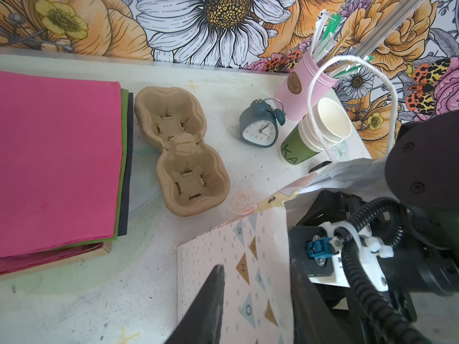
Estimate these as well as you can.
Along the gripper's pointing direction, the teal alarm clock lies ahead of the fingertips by 34 cm.
